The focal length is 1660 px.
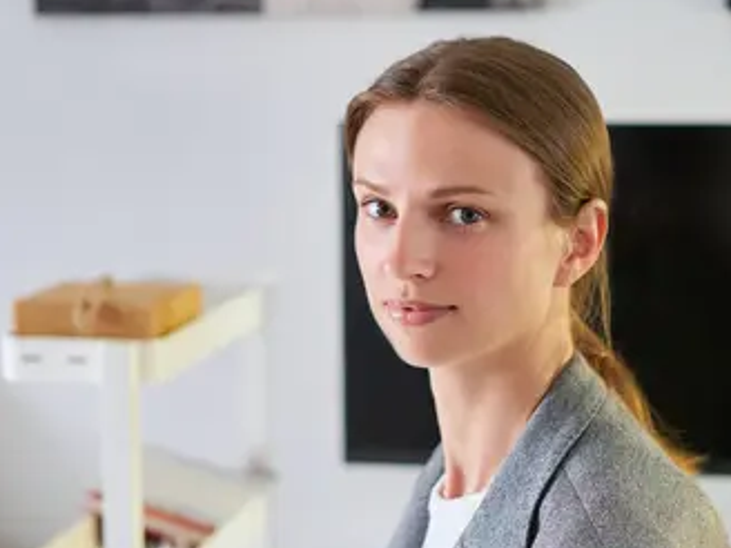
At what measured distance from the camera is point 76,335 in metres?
1.73

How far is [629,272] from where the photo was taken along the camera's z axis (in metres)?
1.80

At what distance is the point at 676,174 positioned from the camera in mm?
1783

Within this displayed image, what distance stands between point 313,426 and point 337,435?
0.03 metres

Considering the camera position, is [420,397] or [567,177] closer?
[567,177]

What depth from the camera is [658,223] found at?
5.87ft

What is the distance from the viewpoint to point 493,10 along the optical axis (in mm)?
2038

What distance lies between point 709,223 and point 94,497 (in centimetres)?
84

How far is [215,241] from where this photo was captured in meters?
2.15

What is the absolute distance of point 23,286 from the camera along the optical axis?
222 cm

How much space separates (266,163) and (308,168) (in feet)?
0.18

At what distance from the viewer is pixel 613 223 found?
1801mm

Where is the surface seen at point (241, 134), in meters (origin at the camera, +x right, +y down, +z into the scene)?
(-0.16, -0.18, 2.13)

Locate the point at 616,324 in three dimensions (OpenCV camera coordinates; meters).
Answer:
(0.27, 0.05, 1.81)

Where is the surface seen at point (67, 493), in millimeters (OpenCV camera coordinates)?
(-397, 294, 2241)

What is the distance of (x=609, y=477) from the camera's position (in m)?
0.95

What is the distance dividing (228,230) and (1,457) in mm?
446

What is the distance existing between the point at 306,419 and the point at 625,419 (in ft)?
3.85

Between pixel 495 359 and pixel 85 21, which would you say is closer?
pixel 495 359

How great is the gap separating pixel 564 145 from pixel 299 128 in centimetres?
113
